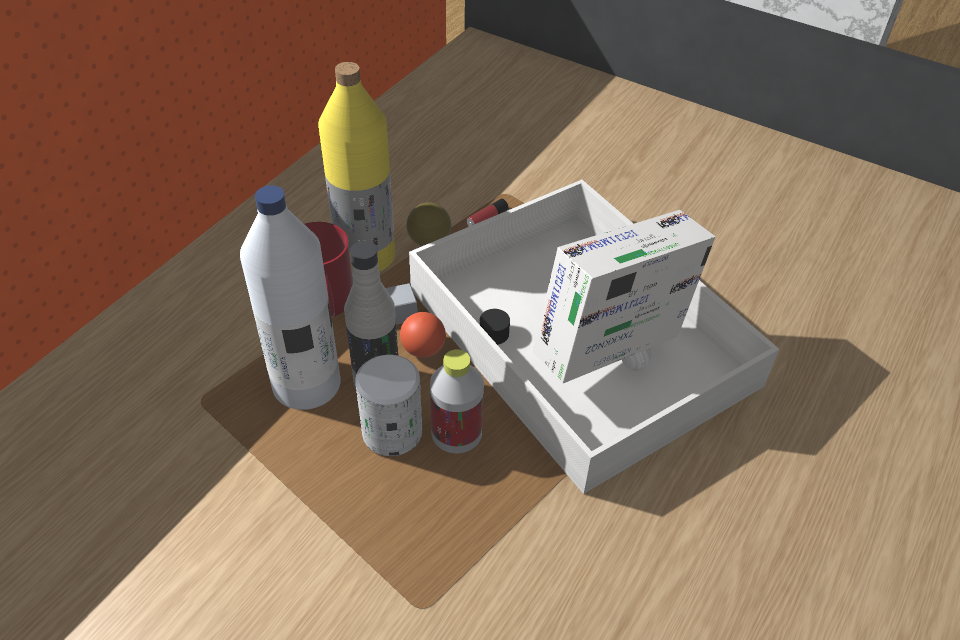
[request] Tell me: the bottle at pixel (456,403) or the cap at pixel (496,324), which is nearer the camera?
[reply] bottle
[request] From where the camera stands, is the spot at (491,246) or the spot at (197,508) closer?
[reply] spot at (197,508)
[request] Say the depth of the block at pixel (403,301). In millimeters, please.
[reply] 1198
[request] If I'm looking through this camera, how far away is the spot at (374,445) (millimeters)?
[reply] 1060
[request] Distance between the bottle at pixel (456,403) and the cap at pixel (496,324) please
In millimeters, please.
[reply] 203
